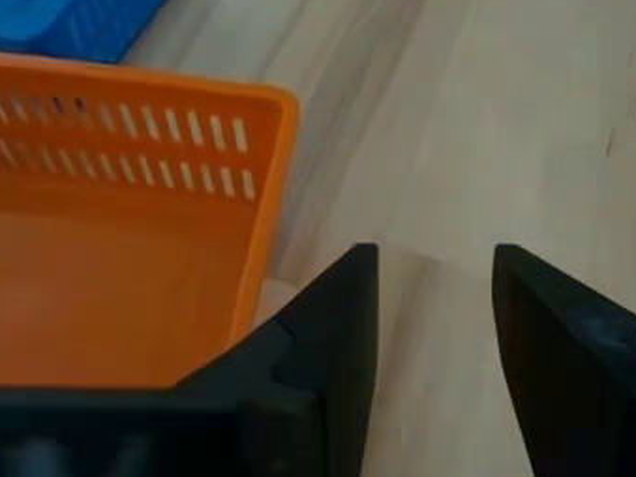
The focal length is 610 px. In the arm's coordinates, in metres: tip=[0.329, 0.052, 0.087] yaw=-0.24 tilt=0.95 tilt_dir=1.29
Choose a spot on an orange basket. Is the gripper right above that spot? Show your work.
Orange basket: pixel (32, 230)
Going straight down, the gripper lands at: (408, 405)
Gap right in the image ≈ -0.130 m
Gap up in the image ≈ 0.055 m
Image right, in the arm's axes = (cos(yaw), sin(yaw)) = (cos(-0.24), sin(-0.24)) = (0.971, -0.238)
Image up, in the arm's axes = (-sin(yaw), cos(yaw)) = (0.238, 0.971)
Move = gap right · image right + gap up · image up = -0.130 · (0.971, -0.238) + 0.055 · (0.238, 0.971) = (-0.113, 0.084) m
New position = tip + move = (0.329, 0.052) + (-0.113, 0.084) = (0.216, 0.136) m
Length of the move = √((-0.113)² + 0.084²) = 0.141 m
Lined up (within 0.02 m)? 0.141 ≥ 0.02, so no
